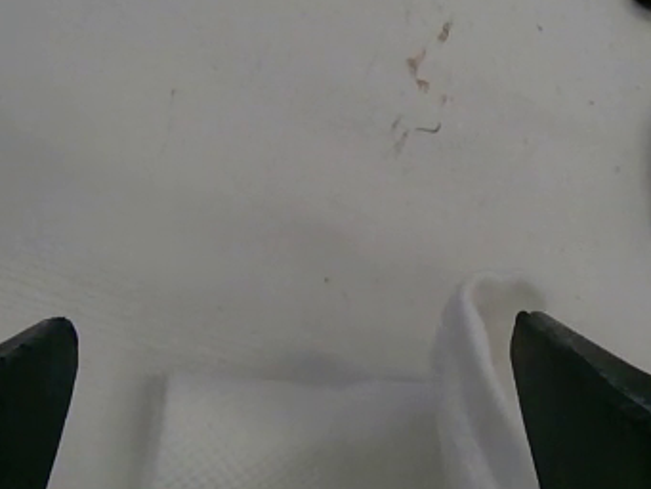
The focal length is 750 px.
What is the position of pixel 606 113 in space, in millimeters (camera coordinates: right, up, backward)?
(177, 82, -461)

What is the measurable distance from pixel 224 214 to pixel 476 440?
0.624ft

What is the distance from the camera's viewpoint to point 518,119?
0.440 meters

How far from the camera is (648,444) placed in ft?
0.292

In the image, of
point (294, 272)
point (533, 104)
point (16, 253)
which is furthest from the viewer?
point (533, 104)

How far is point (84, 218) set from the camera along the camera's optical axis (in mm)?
351

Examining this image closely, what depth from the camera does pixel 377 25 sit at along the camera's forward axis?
428 mm

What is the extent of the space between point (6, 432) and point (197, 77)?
295 mm

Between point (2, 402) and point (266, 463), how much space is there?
0.242 metres

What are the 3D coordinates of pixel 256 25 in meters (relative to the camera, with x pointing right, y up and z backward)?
(-0.038, 0.121, -0.405)

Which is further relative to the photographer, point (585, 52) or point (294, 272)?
point (585, 52)

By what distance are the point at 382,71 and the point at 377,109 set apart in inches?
0.99

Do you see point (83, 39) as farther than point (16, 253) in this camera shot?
Yes

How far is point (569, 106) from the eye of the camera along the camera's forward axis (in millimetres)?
454

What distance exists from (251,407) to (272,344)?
0.102 feet

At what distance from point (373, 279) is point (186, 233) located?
9.8 cm

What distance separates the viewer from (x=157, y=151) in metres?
0.370

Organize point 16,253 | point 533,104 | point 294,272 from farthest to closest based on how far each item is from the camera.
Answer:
point 533,104 → point 294,272 → point 16,253

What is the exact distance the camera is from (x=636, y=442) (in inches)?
3.63

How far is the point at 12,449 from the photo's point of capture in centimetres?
11.9

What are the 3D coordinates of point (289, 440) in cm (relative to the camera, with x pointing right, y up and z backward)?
(-1.7, -9.0, -35.0)

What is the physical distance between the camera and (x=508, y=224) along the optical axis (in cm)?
41.8

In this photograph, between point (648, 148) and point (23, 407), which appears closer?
point (23, 407)
